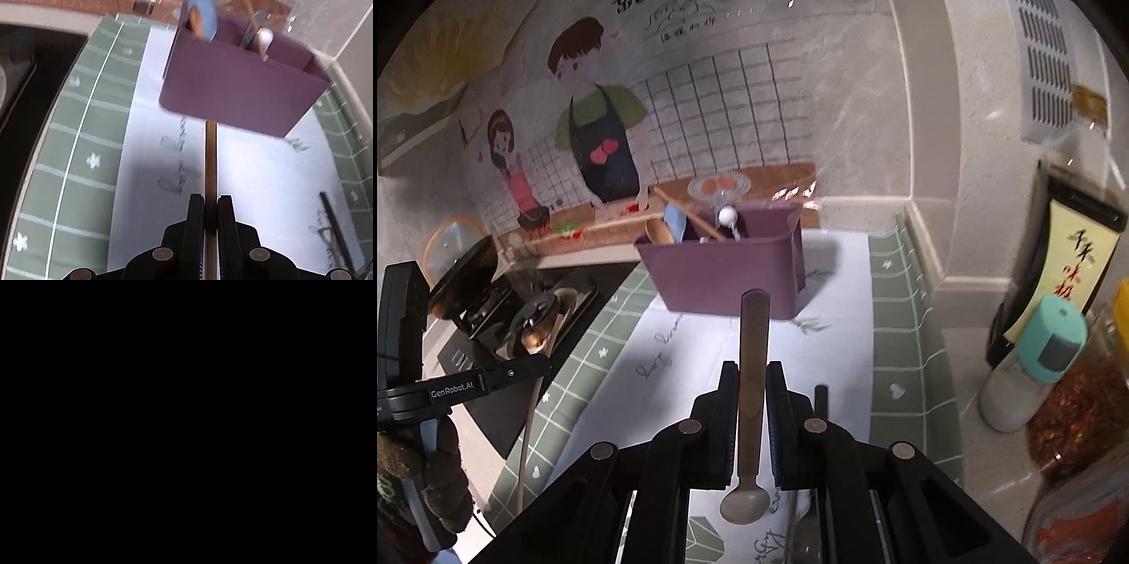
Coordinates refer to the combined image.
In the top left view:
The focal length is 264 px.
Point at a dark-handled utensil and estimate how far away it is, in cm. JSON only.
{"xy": [334, 229], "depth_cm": 29.0}
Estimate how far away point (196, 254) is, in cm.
7.1
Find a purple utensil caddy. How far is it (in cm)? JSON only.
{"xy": [242, 87], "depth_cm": 28.4}
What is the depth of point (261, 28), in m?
0.303
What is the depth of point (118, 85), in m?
0.308
